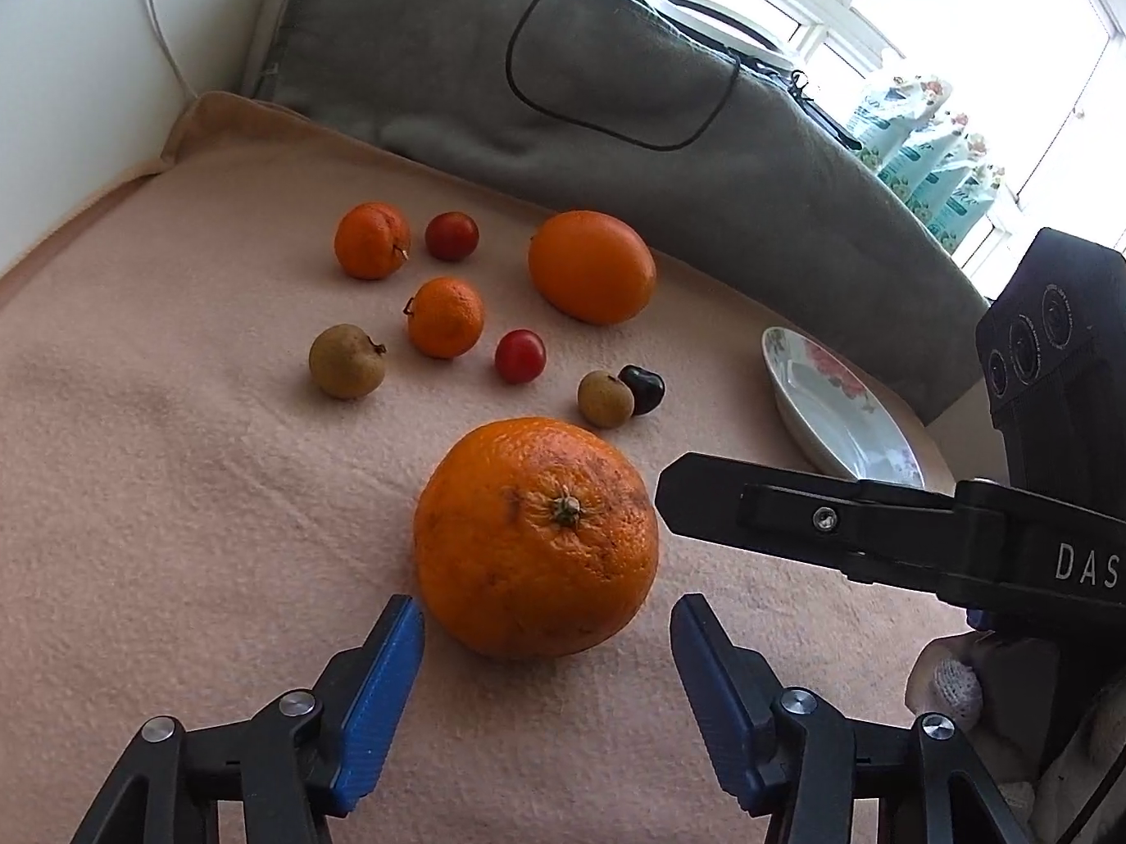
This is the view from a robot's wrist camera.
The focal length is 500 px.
Please check if the rough orange at column 533, row 522's width goes beyond 35 millimetres. Answer in JSON.
Answer:
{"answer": true}
